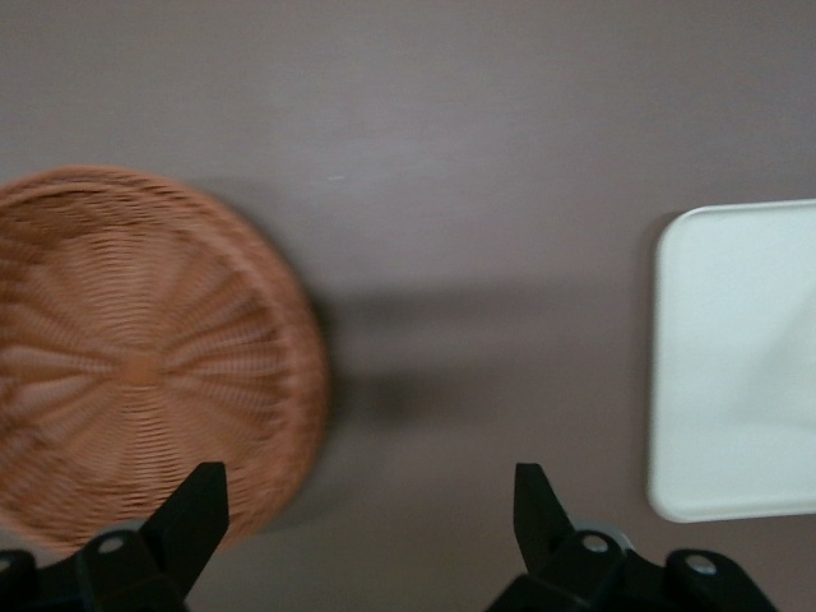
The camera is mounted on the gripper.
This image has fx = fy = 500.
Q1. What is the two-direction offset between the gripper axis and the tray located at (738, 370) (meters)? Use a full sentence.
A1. The alignment correction needed for the tray located at (738, 370) in the tool frame is 0.285 meters to the right and 0.036 meters down.

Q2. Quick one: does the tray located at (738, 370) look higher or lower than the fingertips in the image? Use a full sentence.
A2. In the image, the tray located at (738, 370) appears higher than the fingertips.

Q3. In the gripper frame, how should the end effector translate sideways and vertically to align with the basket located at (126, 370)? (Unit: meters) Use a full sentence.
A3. The sideways and vertical offset from the gripper's axis to the basket located at (126, 370) is 0.210 meters to the left and 0.030 meters down.

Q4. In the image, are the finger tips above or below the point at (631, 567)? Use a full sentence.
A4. In the image, the finger tips are above the point at (631, 567).

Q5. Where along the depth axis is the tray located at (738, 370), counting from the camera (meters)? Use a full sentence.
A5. The z-distance from the camera to the tray located at (738, 370) is 0.407 meters.

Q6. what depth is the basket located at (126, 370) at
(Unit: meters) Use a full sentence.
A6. Measured from the camera, the basket located at (126, 370) is 0.386 meters away.

